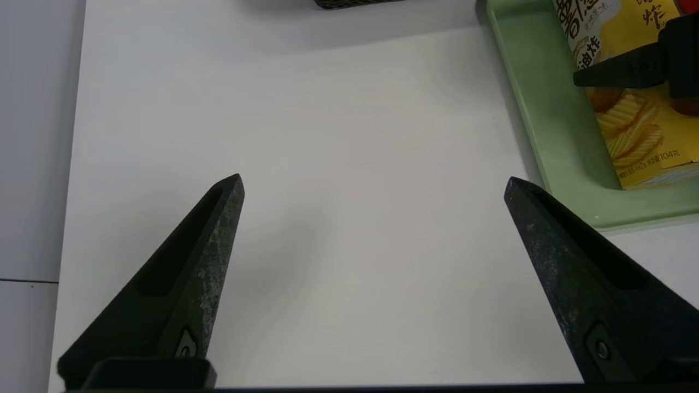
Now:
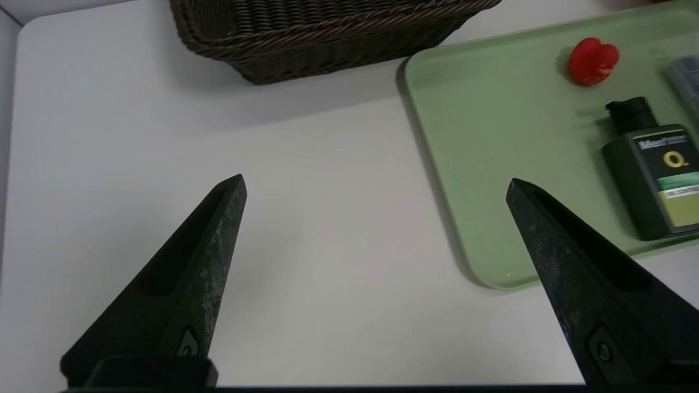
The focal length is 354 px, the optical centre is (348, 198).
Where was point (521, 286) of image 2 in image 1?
[612, 229]
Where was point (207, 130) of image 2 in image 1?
[275, 53]
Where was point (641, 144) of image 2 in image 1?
out of view
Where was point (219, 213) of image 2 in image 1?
on the gripper
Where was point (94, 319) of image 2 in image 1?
[156, 228]
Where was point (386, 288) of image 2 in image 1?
[459, 221]
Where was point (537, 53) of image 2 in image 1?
out of view
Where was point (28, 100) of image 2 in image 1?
[103, 18]
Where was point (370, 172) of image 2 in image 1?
[445, 101]
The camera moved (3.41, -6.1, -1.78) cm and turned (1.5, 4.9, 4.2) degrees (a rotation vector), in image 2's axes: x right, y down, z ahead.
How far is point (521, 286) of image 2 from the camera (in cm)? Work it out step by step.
Same point in image 1: (612, 229)
Lens distortion: small
Corrected for the turn = (612, 229) rotated by (-1.5, -4.9, -4.2) degrees = (570, 219)
Shift in y = 219 - 286 = -67 px
Pixels from centre = 219 - 198 = 21 px
Depth = (focal length * move down - pixels from centre * move ahead) / shift = (354 * (-6.1) - 21 * (-1.78)) / (-67) = (-2159.4 - (-37.38)) / (-67) = -2122.02 / (-67) = 31.7 cm
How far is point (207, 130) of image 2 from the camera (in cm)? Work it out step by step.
Same point in image 1: (275, 53)
Lens distortion: small
Corrected for the turn = (275, 53) rotated by (-1.5, -4.9, -4.2) degrees = (233, 67)
Shift in y = 67 - 130 = -63 px
Pixels from centre = 67 - 198 = -131 px
Depth = (focal length * move down - pixels from centre * move ahead) / shift = (354 * (-6.1) - (-131) * (-1.78)) / (-63) = (-2159.4 - 233.18) / (-63) = -2392.58 / (-63) = 38.0 cm
